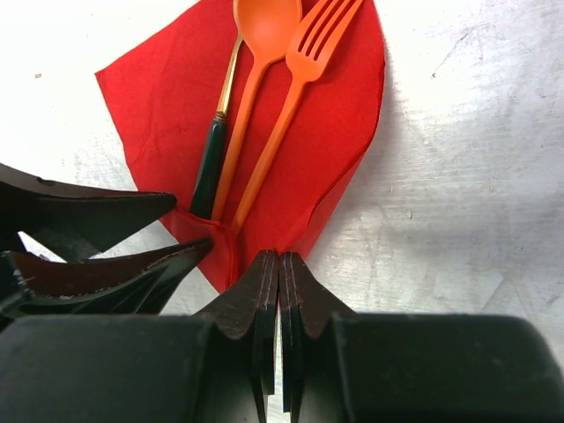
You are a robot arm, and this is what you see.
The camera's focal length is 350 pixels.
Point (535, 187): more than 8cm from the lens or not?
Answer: Yes
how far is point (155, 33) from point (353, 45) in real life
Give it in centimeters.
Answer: 13.8cm
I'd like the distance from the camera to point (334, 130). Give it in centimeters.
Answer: 18.7cm
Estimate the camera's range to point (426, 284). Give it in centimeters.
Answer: 18.3cm
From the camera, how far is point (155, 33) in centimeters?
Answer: 22.9cm
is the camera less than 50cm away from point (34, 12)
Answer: Yes
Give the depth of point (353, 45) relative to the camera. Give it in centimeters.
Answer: 17.1cm
